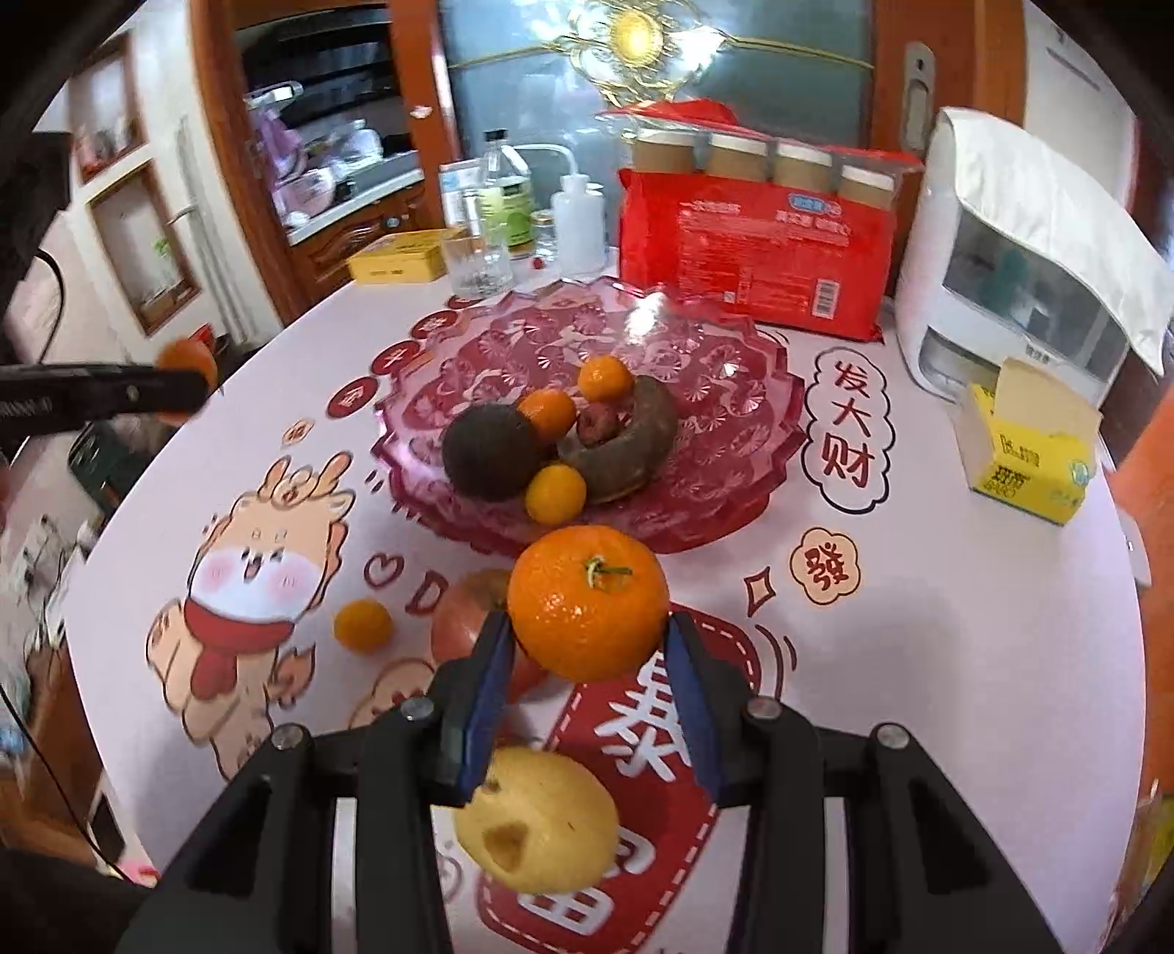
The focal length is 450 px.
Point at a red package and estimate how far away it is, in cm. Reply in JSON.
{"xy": [756, 235], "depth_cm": 34.4}
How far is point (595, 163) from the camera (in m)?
0.501
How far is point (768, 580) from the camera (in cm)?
25.4
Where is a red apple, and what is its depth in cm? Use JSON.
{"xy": [463, 624], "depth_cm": 19.3}
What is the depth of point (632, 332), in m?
0.356
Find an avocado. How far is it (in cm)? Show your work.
Pixel: (490, 453)
Edges: (456, 491), (524, 414)
Size in the image = √((524 - 456)² + (491 - 414)²) = 103 px
Physical size ≈ 5.7 cm
Depth = focal length × physical size / size in the image = 450 × 5.7 / 103 = 24.9 cm
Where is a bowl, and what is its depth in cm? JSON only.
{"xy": [742, 434], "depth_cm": 27.3}
